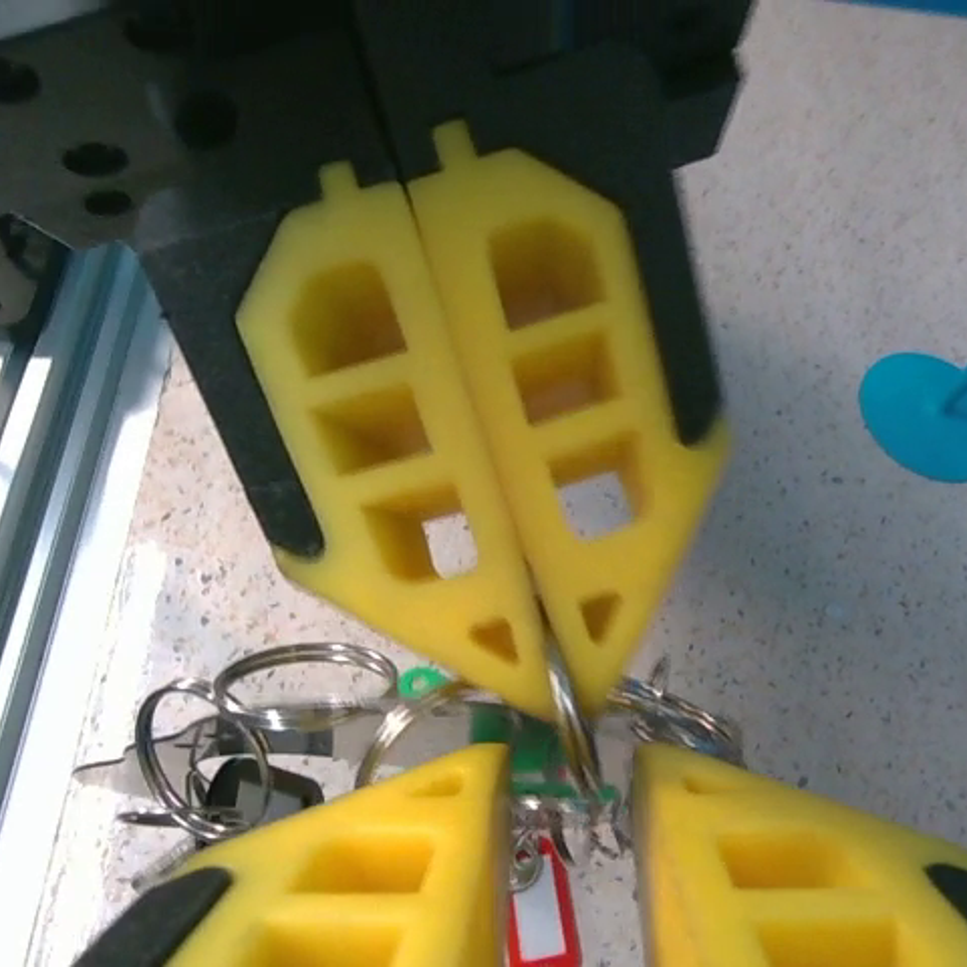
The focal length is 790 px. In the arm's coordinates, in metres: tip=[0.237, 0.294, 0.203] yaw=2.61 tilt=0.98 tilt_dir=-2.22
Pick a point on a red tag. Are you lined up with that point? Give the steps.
Red tag: at (542, 915)
Where the gripper would land if it went straight down: (572, 785)
Gap right in the picture ~ 0.023 m (measured parallel to the ground, though from here the point appears left of the landing spot)
Gap up in the picture ~ -0.011 m
Picture right, in the arm's axes = (cos(yaw), sin(yaw)) = (cos(2.61), sin(2.61)) = (-0.862, 0.507)
Picture up, in the arm's axes = (-sin(yaw), cos(yaw)) = (-0.507, -0.862)
Move = gap right * picture right + gap up * picture up = 0.023 * (-0.862, 0.507) + (-0.011) * (-0.507, -0.862) = (-0.014, 0.021) m
New position = tip + move = (0.237, 0.294) + (-0.014, 0.021) = (0.223, 0.315) m
Length of the move = sqrt((-0.014)**2 + 0.021**2) = 0.025 m
Lined up (within 0.02 m)? 0.025 >= 0.02, so no
